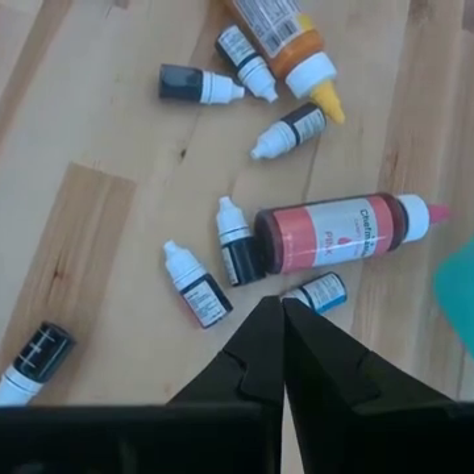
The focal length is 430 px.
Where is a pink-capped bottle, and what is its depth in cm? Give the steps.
Pixel: (327, 232)
Opposite edges: (348, 197), (357, 258)
Size in the image = √((357 - 348)² + (258 - 197)²) = 62 px
Actual size ≈ 3.3 cm
Depth = focal length × actual size / size in the image = 430 × 3.3 / 62 = 22.9 cm
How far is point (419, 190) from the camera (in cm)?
27.9
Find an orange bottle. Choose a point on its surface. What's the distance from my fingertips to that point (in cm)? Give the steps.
Where the fingertips would meet: pixel (280, 313), depth ≈ 10.9 cm
Orange bottle: pixel (274, 21), depth ≈ 24.0 cm
Forward = object depth - fingertip depth = 24.0 - 10.9 = 13.1 cm
Right of the fingertips ≈ 0.9 cm
Down from the fingertips ≈ -14.1 cm
Distance = √(forward² + right² + down²) = √(13.1² + 0.9² + (-14.1)²) = 19.3 cm
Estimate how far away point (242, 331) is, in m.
0.084
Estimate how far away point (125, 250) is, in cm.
22.8
